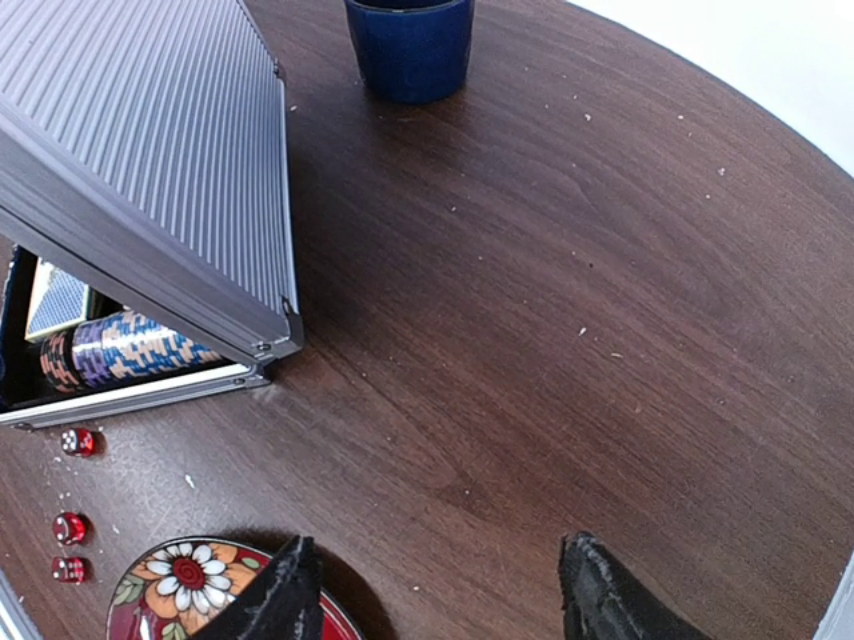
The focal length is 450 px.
1. How far to the left or right of where the gripper is pointing is the dark blue mug?
1.7 centimetres to the left
2. Is the dark blue mug still farther away than 10 centimetres along the line the tool tip is pointing?
yes
